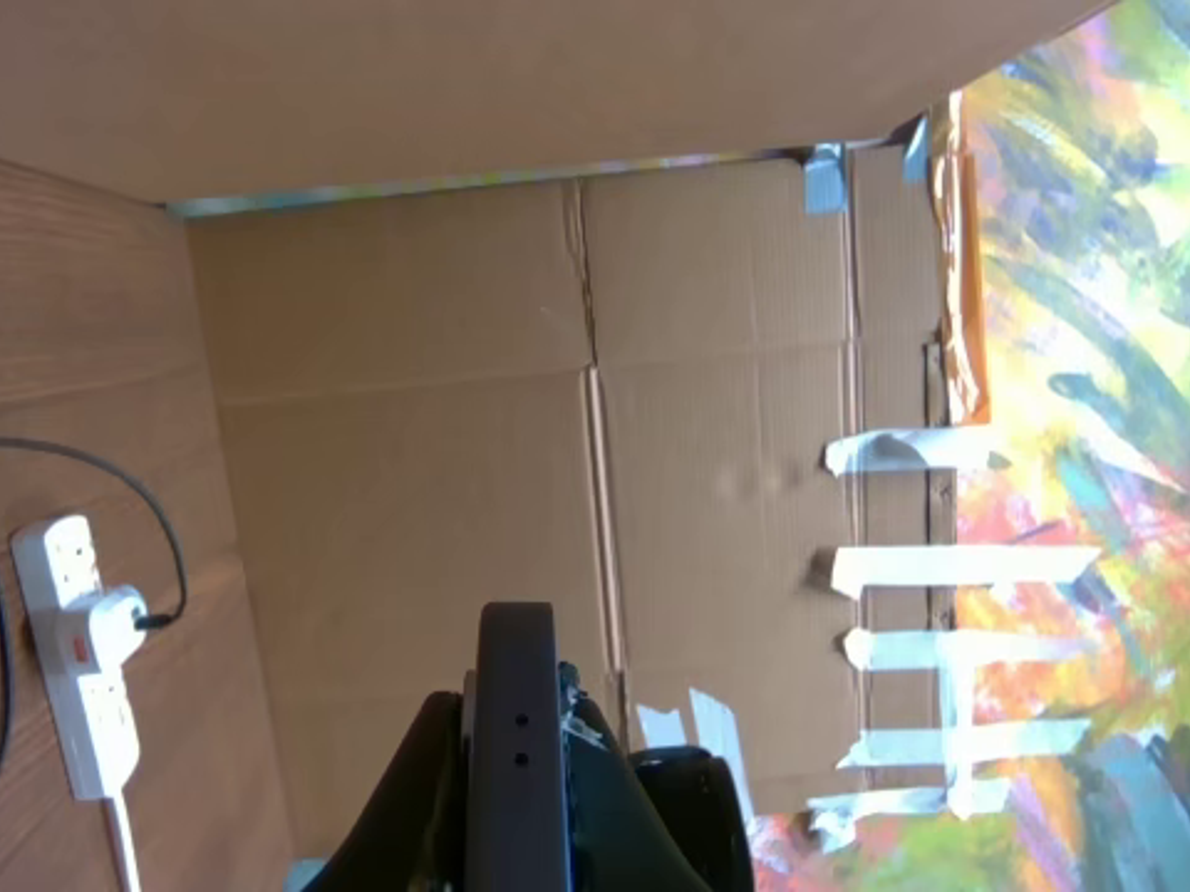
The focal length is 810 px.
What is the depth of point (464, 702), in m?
0.087
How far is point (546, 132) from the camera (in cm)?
68.7
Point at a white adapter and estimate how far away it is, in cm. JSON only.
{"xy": [83, 618], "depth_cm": 54.0}
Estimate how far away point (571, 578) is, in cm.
97.0
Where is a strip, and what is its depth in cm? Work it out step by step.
Location: (876, 566)
Edges: (831, 574), (1088, 564)
Apparent span = √((1088 − 831)² + (574 − 564)²) = 257 px
Real span ≈ 31.9 cm
Distance from the camera = focal length × real span / apparent span = 810 × 31.9 / 257 = 100.5 cm
